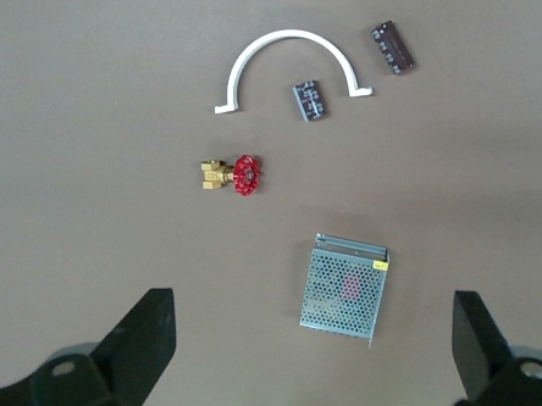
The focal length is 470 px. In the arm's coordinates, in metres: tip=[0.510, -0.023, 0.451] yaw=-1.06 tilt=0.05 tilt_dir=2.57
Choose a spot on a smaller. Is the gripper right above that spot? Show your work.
Smaller: pixel (308, 95)
Going straight down, the gripper lands at: (352, 146)
Gap right in the image ≈ -0.053 m
Gap up in the image ≈ 0.067 m
Image right, in the arm's axes = (cos(yaw), sin(yaw)) = (cos(-1.06), sin(-1.06)) = (0.489, -0.872)
Image up, in the arm's axes = (-sin(yaw), cos(yaw)) = (0.872, 0.489)
Move = gap right × image right + gap up × image up = -0.053 × (0.489, -0.872) + 0.067 × (0.872, 0.489) = (0.033, 0.079) m
Goal = tip + move = (0.510, -0.023) + (0.033, 0.079) = (0.543, 0.056) m
Length of the move = √(0.033² + 0.079²) = 0.086 m
Lined up (within 0.02 m)? 0.086 ≥ 0.02, so no
